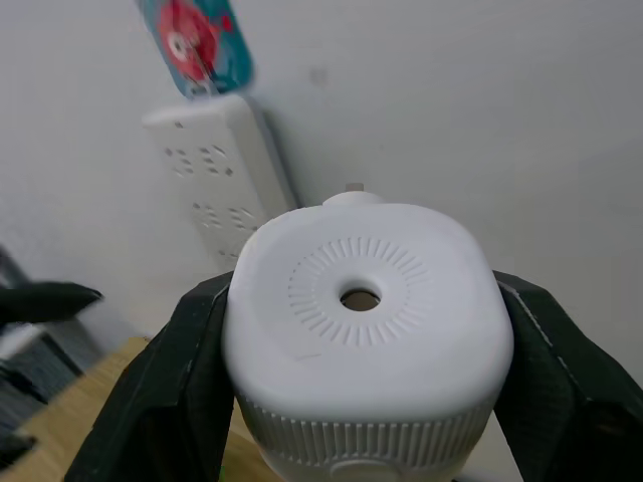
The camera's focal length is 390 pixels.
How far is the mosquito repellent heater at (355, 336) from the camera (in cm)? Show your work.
Physical size ~ 5.2 cm
Edge pixels: (224, 336), (511, 336)
Apparent size = 511 - 224 = 287 px
Distance from the camera = focal length * physical size / apparent size = 390 * 5.2 / 287 = 7.1 cm
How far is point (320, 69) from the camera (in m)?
0.225
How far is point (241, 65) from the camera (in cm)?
24.5
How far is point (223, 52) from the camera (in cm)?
24.8
